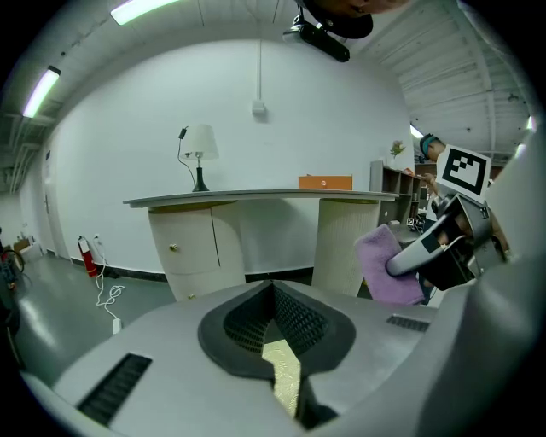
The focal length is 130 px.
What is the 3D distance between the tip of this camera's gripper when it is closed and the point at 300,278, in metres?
1.081

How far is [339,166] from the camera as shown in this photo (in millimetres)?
921

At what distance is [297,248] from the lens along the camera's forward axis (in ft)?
3.323

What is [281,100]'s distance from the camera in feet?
2.436

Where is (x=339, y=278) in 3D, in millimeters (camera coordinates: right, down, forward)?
(328, 284, 538)

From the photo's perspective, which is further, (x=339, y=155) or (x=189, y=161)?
(x=339, y=155)

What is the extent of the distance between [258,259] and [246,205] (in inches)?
17.16

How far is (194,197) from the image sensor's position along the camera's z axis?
11.92 inches

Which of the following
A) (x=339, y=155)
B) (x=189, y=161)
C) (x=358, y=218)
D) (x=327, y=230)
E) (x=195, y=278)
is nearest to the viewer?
(x=195, y=278)

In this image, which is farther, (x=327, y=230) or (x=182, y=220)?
(x=327, y=230)

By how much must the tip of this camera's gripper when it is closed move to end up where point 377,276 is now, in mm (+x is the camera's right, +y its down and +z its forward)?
(137, 26, 27)

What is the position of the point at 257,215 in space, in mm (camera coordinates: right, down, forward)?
(-97, -25, 900)

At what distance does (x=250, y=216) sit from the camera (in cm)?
89.4

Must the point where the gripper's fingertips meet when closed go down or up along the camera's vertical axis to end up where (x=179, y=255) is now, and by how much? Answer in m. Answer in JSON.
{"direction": "down", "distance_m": 0.069}

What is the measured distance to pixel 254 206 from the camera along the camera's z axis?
883 mm

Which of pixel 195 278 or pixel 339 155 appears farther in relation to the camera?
pixel 339 155

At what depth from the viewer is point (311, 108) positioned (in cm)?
78.3

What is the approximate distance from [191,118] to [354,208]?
3.702 feet

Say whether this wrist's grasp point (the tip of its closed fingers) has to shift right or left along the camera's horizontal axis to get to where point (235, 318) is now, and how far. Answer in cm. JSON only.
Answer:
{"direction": "left", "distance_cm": 2.8}

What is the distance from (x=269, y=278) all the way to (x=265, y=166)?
0.887 metres

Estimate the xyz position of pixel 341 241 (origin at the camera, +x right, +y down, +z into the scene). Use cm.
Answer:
(30.0, 9.4, 50.3)

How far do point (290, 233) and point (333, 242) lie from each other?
46.1 centimetres

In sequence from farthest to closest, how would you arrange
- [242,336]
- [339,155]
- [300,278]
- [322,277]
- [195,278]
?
[300,278]
[339,155]
[322,277]
[195,278]
[242,336]

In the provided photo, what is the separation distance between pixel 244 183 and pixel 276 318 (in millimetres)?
851

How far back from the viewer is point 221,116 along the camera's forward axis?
0.716 metres

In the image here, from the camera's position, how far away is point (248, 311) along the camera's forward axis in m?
0.072

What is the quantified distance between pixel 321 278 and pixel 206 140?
3.071ft
